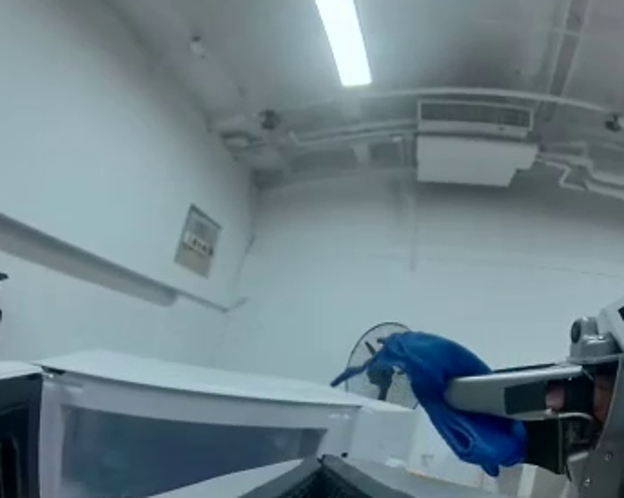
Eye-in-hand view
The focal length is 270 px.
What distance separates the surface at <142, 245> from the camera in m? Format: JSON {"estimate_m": 1.86}
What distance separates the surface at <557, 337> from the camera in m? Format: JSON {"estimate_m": 1.68}
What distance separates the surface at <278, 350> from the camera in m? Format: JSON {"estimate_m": 2.38}
